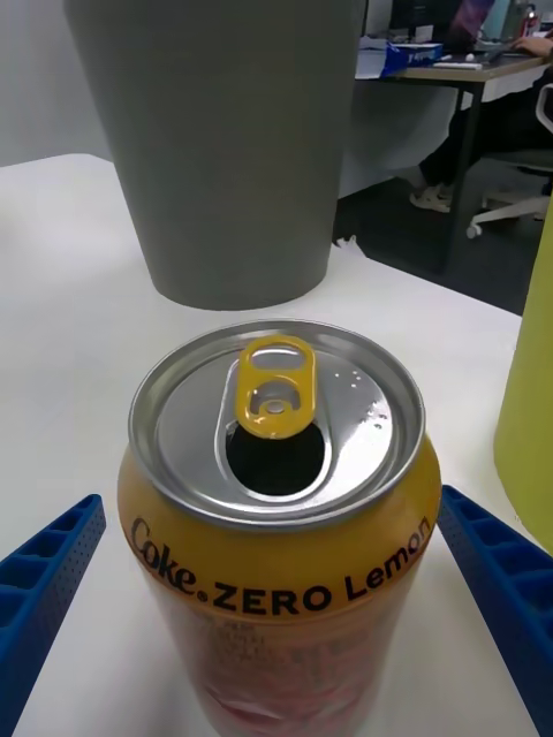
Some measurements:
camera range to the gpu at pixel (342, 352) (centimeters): can't see any gpu
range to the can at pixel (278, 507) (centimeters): 7.5
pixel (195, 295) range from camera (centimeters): 36.2
